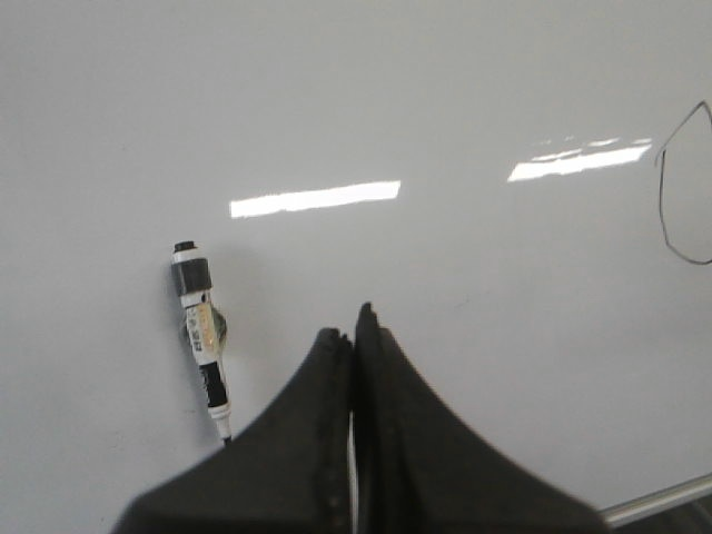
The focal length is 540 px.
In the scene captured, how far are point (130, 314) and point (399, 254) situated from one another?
0.646ft

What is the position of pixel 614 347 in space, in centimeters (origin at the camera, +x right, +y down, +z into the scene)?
(22.2, 9.1, 47.3)

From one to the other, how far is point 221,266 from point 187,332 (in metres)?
0.050

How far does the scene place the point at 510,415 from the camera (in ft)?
1.460

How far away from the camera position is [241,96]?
0.387 m

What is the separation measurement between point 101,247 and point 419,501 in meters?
0.354

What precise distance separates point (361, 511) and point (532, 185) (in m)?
0.402

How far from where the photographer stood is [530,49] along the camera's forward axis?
450 millimetres

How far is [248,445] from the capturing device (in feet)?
0.237

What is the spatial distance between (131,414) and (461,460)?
1.161ft

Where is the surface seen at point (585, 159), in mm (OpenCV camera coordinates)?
(194, -70, 466)

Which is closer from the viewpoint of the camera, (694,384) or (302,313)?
(302,313)

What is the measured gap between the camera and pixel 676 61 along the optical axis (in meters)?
0.490

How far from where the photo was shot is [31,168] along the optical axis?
1.159 feet

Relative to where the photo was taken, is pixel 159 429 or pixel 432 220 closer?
pixel 159 429

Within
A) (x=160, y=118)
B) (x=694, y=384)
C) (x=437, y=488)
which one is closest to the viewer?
(x=437, y=488)

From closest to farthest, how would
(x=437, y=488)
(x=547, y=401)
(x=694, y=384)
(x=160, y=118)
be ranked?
(x=437, y=488) < (x=160, y=118) < (x=547, y=401) < (x=694, y=384)

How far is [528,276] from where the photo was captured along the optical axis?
451 millimetres

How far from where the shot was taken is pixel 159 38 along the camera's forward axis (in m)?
0.371

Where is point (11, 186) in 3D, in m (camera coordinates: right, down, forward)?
(-0.220, -0.036, 0.350)

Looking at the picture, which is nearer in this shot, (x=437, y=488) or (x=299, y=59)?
(x=437, y=488)

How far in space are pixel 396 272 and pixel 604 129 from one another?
22.3 cm

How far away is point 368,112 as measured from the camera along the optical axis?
41.4cm
